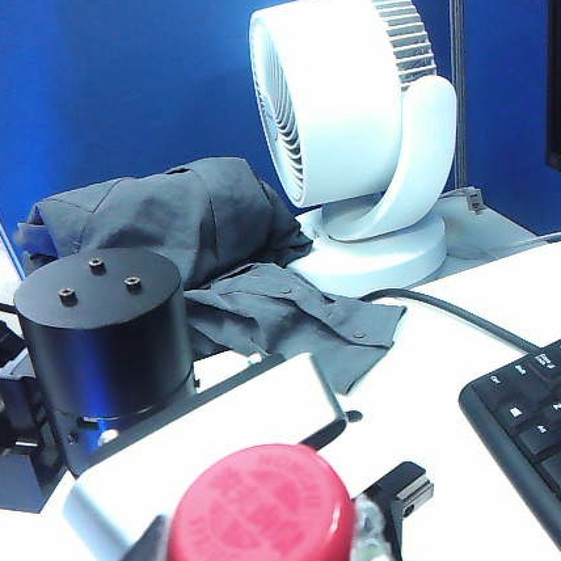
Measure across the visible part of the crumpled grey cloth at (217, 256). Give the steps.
Actual size ≈ 29.1 cm
Edges: (80, 188), (388, 341)
Apparent size = √((388 − 80)² + (341 − 188)²) = 344 px
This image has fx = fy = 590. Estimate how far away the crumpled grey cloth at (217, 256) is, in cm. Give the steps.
Distance = focal length × actual size / apparent size = 590 × 29.1 / 344 = 49.9 cm
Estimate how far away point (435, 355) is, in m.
0.45
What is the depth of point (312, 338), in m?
0.48
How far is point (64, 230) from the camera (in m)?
0.49
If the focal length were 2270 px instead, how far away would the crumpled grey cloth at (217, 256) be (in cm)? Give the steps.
Distance = focal length × actual size / apparent size = 2270 × 29.1 / 344 = 192.0 cm
